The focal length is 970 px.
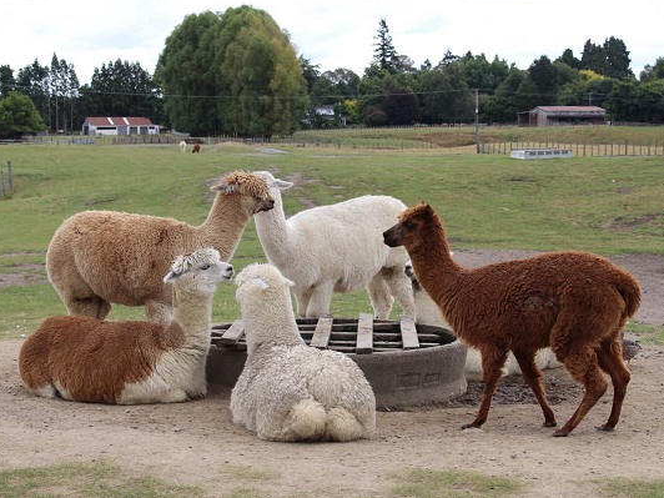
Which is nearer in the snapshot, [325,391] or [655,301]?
[325,391]

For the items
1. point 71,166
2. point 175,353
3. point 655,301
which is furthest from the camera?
point 71,166

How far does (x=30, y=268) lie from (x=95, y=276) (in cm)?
1266

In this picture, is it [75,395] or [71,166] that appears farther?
[71,166]

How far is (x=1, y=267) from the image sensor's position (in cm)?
2191

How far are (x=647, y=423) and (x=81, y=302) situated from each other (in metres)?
5.84

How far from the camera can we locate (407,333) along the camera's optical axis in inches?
381

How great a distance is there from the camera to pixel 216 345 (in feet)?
31.1

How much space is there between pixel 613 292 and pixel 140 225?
4844mm

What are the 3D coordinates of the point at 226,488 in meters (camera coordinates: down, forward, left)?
(1.41, 5.70, 0.62)

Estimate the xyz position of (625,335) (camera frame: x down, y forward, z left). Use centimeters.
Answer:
(114, 1275, -390)

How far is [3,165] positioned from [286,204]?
2328cm

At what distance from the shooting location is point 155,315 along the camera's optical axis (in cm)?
971

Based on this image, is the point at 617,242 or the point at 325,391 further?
the point at 617,242

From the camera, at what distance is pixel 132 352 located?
874 centimetres

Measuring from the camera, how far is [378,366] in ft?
28.2

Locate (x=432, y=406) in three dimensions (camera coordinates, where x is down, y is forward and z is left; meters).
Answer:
(1.45, 8.86, -0.92)

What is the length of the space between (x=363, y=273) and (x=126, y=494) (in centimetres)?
588

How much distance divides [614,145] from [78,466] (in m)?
63.6

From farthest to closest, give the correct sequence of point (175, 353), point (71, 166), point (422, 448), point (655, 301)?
point (71, 166), point (655, 301), point (175, 353), point (422, 448)

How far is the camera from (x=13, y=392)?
908cm

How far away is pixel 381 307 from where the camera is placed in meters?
12.3

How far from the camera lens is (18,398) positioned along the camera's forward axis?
875 cm
